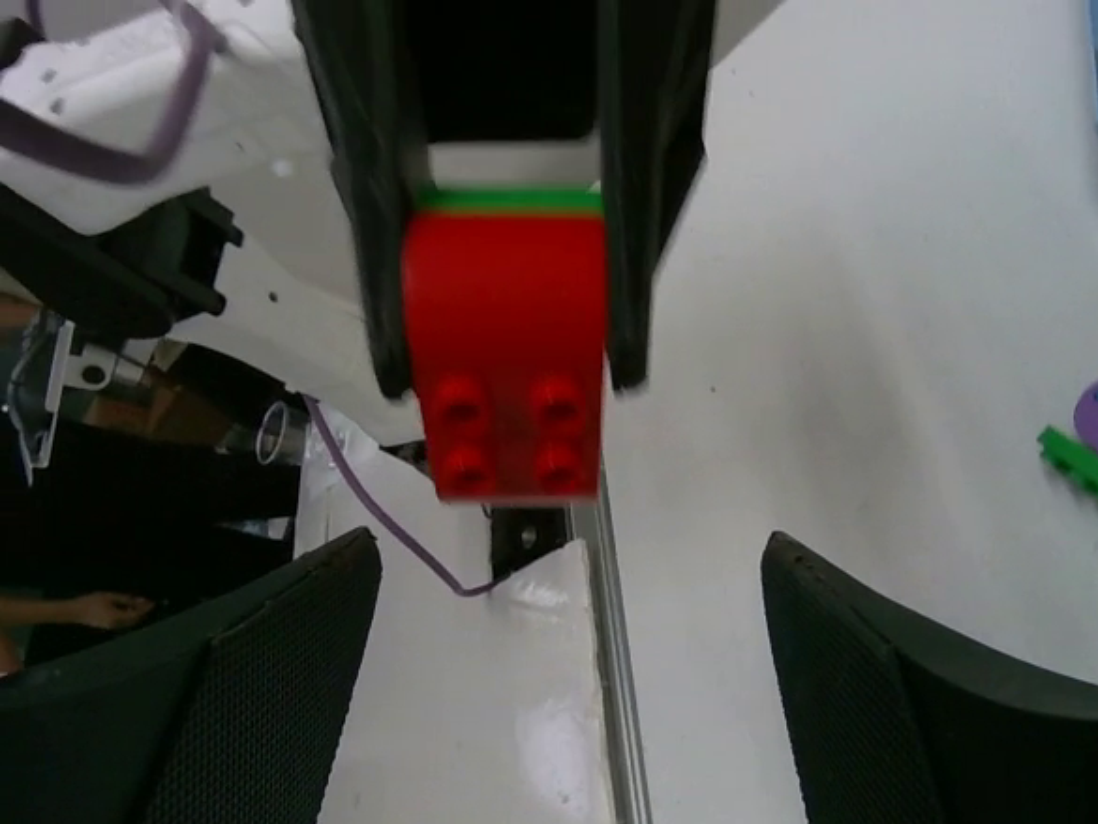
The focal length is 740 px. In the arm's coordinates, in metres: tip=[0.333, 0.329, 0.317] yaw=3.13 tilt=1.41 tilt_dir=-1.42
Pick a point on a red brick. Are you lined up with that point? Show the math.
Red brick: pixel (507, 359)
Going straight down, the gripper lands at: (1047, 700)
Gap right in the image ~ 0.024 m, ignoring height (the point only appears left of the landing spot because of the viewpoint)
Gap up in the image ~ 0.015 m
Image right, in the arm's axes = (cos(yaw), sin(yaw)) = (cos(3.13), sin(3.13)) = (-1.000, 0.012)
Image up, in the arm's axes = (-sin(yaw), cos(yaw)) = (-0.012, -1.000)
Move = gap right * image right + gap up * image up = 0.024 * (-1.000, 0.012) + 0.015 * (-0.012, -1.000) = (-0.024, -0.015) m
Goal = tip + move = (0.333, 0.329) + (-0.024, -0.015) = (0.309, 0.314) m
Length of the move = sqrt((-0.024)**2 + (-0.015)**2) = 0.028 m
Lined up (within 0.02 m)? 0.028 >= 0.02, so no
